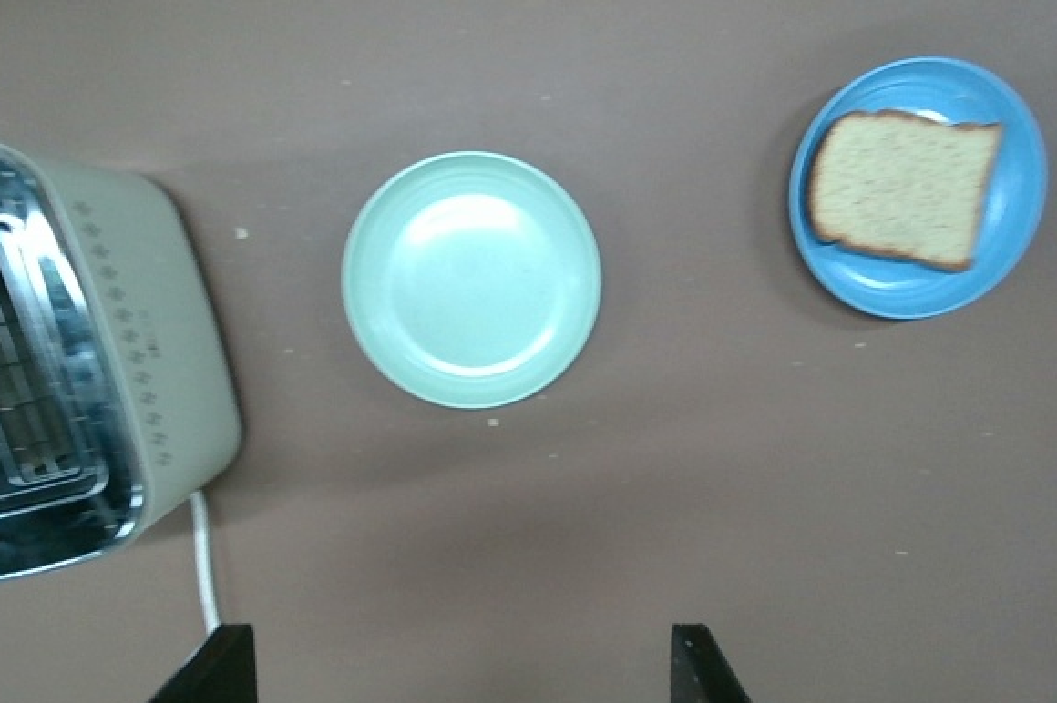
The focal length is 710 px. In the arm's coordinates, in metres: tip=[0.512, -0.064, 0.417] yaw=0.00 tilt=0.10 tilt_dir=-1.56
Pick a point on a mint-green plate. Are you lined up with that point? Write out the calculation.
Mint-green plate: at (471, 259)
Spot straight below the gripper: (497, 352)
Error right in the image ≈ -0.019 m
Error up in the image ≈ 0.075 m
Image right, in the arm's axes = (cos(yaw), sin(yaw)) = (cos(0.00), sin(0.00)) = (1.000, 0.000)
Image up, in the arm's axes = (-sin(yaw), cos(yaw)) = (0.000, 1.000)
Move = error right × image right + error up × image up = -0.019 × (1.000, 0.000) + 0.075 × (0.000, 1.000) = (-0.019, 0.075) m
Goal = tip + move = (0.512, -0.064) + (-0.019, 0.075) = (0.493, 0.011) m
Distance to move = √((-0.019)² + 0.075²) = 0.077 m
Lined up (within 0.02 m)? 0.077 ≥ 0.02, so no
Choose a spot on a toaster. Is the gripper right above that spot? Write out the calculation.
Toaster: at (64, 292)
Spot straight below the gripper: (497, 352)
Error right in the image ≈ -0.236 m
Error up in the image ≈ 0.067 m
Image right, in the arm's axes = (cos(yaw), sin(yaw)) = (cos(0.00), sin(0.00)) = (1.000, 0.000)
Image up, in the arm's axes = (-sin(yaw), cos(yaw)) = (0.000, 1.000)
Move = error right × image right + error up × image up = -0.236 × (1.000, 0.000) + 0.067 × (0.000, 1.000) = (-0.236, 0.067) m
Goal = tip + move = (0.512, -0.064) + (-0.236, 0.067) = (0.276, 0.003) m
Distance to move = √((-0.236)² + 0.067²) = 0.245 m
Lined up (within 0.02 m)? 0.245 ≥ 0.02, so no
